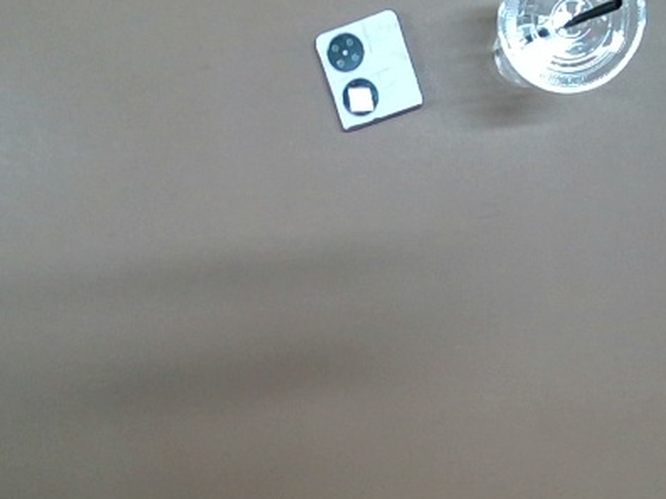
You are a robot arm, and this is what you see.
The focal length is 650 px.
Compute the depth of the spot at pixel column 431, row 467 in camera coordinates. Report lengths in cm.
About 63.7 centimeters.
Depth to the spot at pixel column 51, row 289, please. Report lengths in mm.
About 645 millimeters.
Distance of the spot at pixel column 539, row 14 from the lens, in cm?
About 44.0 centimeters.
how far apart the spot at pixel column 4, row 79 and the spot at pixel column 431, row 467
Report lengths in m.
About 0.547 meters.
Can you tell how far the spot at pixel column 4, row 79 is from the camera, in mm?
About 619 millimeters.
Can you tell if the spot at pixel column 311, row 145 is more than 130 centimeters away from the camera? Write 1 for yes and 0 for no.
0
